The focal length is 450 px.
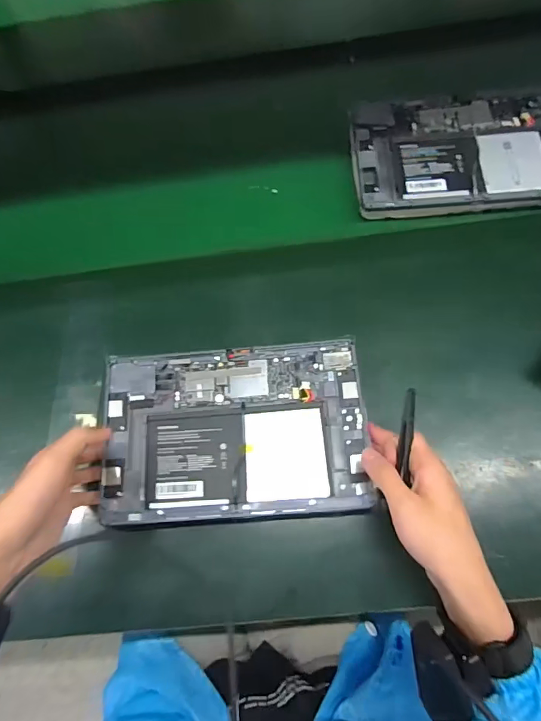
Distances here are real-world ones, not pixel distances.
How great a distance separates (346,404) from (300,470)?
7.8cm

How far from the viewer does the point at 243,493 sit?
1.354 ft

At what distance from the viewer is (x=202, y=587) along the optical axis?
411 millimetres

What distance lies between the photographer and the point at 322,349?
0.461 meters

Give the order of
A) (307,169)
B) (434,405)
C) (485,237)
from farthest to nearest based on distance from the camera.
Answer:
1. (307,169)
2. (485,237)
3. (434,405)

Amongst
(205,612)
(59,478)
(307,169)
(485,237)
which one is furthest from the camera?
(307,169)

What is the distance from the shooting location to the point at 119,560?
43.1 centimetres

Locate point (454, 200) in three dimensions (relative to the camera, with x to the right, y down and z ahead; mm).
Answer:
(210, -181, 527)

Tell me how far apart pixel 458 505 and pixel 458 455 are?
0.105m

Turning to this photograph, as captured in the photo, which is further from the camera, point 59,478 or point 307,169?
point 307,169

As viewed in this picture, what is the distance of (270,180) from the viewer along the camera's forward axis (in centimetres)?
59.2

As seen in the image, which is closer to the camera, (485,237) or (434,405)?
(434,405)

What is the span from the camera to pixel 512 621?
1.039 ft

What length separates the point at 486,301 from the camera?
48.4 cm

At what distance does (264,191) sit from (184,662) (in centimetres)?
57.5

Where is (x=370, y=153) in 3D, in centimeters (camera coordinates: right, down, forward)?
(12.0, -24.7, 55.6)

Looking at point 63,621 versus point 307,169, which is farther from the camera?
point 307,169

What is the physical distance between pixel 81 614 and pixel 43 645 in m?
0.842

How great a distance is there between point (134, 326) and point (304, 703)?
450mm

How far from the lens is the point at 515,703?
303 mm

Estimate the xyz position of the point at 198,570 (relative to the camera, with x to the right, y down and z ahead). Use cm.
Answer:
(-6.8, 20.1, 41.6)

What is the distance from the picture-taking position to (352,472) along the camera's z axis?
414mm

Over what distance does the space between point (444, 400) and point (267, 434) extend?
0.182m
